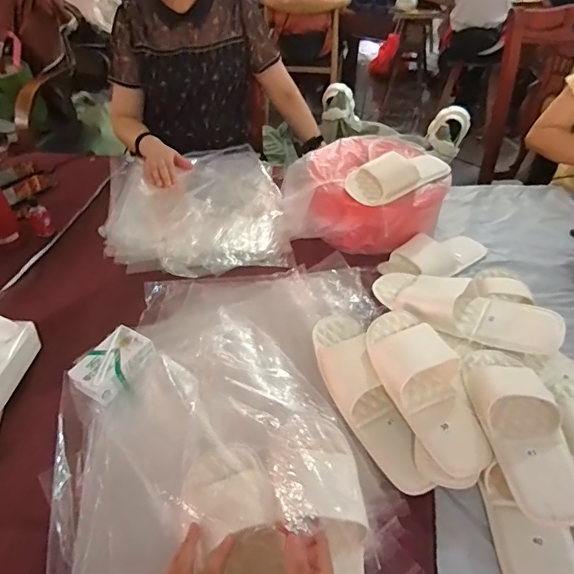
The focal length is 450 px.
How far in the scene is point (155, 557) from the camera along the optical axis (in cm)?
49.1

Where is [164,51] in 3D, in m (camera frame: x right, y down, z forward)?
(-0.305, -0.587, 1.126)

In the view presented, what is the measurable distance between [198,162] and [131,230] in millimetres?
336

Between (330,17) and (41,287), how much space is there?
1.955 meters

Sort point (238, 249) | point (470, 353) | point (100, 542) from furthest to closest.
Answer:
point (238, 249)
point (470, 353)
point (100, 542)

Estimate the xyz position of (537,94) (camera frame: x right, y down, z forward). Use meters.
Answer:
(0.707, -0.544, 1.276)

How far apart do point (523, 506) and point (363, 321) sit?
32.6 cm

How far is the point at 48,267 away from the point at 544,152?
1.130 metres

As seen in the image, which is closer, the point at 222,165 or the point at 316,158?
the point at 316,158

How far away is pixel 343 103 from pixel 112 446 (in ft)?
3.990

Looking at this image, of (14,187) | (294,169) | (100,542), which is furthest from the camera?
(14,187)

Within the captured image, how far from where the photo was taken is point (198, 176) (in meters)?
1.036

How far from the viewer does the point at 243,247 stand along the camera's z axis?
860 millimetres

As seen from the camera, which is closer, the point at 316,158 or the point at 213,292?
the point at 213,292

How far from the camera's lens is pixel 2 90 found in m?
1.593

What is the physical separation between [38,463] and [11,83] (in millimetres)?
1568

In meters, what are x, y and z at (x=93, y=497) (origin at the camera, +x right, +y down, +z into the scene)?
(-0.230, 0.251, 0.538)

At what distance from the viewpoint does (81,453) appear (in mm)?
584

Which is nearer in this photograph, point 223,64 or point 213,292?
point 213,292

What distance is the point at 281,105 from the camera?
1.273m

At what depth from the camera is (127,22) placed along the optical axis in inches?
43.67

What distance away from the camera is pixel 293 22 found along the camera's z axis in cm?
214.2

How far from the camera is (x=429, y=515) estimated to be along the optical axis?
0.534 metres
